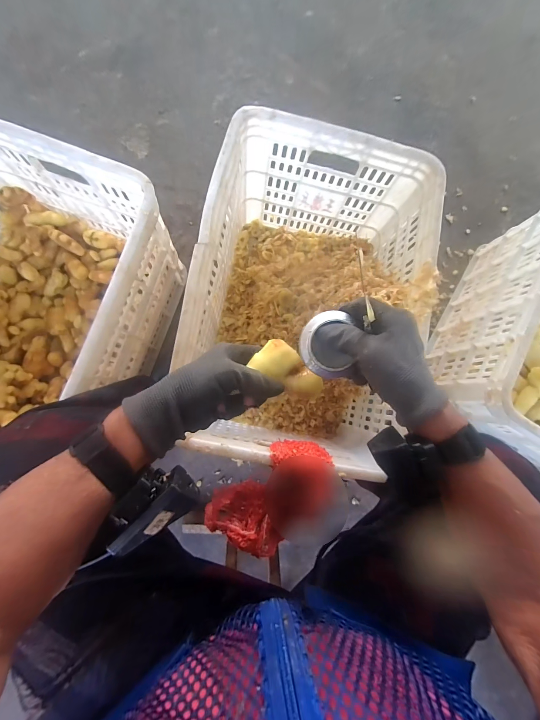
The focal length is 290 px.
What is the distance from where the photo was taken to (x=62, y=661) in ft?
0.754

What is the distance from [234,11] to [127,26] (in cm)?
30.1

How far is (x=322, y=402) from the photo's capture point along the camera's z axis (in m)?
0.639

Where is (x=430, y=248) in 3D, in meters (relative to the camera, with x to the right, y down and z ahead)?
(0.252, -0.174, 0.449)

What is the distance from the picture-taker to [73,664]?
0.761 ft

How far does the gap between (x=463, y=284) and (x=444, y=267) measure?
6.8cm

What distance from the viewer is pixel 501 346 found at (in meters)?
0.487

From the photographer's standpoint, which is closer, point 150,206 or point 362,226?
point 150,206

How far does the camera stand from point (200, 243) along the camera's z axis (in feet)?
1.351

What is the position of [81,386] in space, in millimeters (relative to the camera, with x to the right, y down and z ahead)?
(-254, 35, 386)

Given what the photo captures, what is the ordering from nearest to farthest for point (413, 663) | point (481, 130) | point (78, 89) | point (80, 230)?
1. point (413, 663)
2. point (80, 230)
3. point (78, 89)
4. point (481, 130)

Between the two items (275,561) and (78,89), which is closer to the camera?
(275,561)

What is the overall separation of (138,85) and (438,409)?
997 millimetres

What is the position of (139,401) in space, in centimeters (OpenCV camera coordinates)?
(-10.6, 3.4, 23.3)

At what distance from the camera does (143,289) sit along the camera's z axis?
496mm

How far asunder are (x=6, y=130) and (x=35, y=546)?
0.551 m

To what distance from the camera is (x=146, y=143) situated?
723 mm

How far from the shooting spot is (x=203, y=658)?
0.705 ft

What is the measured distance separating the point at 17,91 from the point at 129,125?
0.286m

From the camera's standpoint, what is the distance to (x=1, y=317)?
0.555 metres

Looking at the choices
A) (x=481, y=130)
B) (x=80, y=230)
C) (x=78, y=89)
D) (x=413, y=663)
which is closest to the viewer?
(x=413, y=663)

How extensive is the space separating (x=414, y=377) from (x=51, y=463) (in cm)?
28.9
